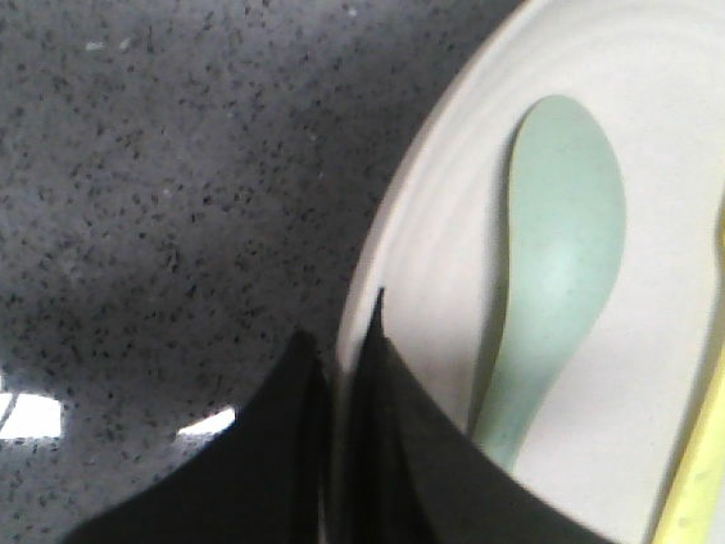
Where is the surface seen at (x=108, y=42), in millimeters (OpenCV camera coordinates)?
(-72, -65, 175)

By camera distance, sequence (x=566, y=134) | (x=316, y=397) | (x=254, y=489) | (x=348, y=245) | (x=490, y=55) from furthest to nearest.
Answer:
(x=348, y=245)
(x=566, y=134)
(x=490, y=55)
(x=316, y=397)
(x=254, y=489)

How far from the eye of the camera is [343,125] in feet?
0.646

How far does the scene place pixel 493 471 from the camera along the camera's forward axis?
0.256ft

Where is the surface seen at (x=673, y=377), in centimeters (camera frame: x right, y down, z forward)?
(9.9, 3.4, 20.7)

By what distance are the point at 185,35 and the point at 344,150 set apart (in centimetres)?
5.8

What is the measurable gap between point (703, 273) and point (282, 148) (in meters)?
0.140

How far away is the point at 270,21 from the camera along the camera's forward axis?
0.189 m

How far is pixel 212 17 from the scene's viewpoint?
183 millimetres

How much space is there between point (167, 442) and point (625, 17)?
17.0cm

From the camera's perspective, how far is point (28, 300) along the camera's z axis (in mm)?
171

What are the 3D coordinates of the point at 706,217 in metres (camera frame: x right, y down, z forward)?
(0.108, -0.017, 0.201)

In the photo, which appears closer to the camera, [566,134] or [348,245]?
[566,134]

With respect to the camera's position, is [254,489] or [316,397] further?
[316,397]

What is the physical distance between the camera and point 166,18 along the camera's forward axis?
0.589ft

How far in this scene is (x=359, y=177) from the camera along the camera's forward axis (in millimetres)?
199

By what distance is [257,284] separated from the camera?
190 mm

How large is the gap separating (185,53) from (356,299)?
107mm

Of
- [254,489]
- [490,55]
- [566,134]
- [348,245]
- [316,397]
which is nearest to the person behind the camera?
[254,489]

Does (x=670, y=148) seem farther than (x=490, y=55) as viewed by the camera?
Yes

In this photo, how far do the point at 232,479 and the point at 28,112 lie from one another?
0.141 metres

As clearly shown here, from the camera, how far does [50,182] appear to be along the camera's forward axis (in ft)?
0.563

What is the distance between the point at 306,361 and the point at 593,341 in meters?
0.110
